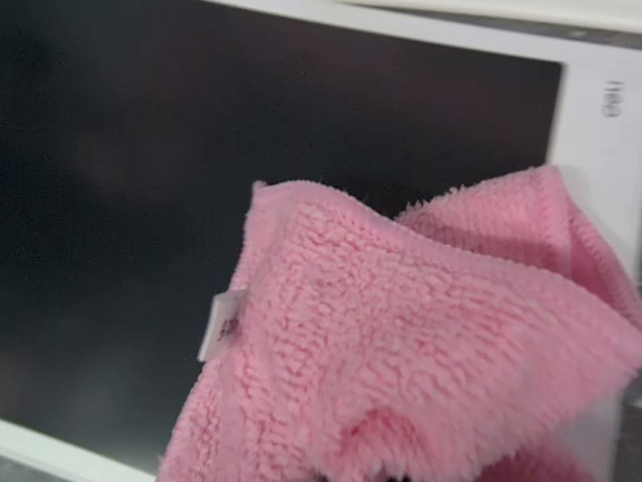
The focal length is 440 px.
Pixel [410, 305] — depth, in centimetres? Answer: The depth is 9.3 cm.
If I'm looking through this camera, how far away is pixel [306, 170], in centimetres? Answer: 13.8 cm.
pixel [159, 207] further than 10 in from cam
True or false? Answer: false
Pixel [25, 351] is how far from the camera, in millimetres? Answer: It's 139 mm away.
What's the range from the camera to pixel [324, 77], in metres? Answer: Roughly 0.146 m from the viewpoint.
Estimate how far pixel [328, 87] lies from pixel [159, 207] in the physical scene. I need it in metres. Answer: That's roughly 0.064 m.
